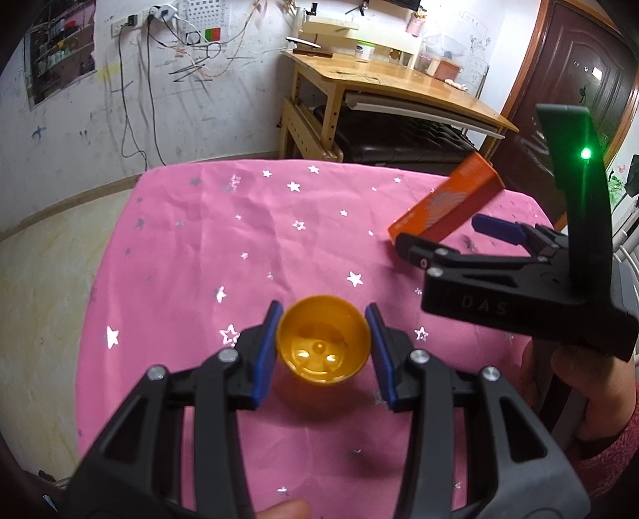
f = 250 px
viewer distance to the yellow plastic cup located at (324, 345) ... 4 inches
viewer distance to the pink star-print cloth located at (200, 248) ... 6 inches
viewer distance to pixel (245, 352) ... 3 inches
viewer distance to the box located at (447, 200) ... 6 inches
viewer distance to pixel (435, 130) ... 44 inches
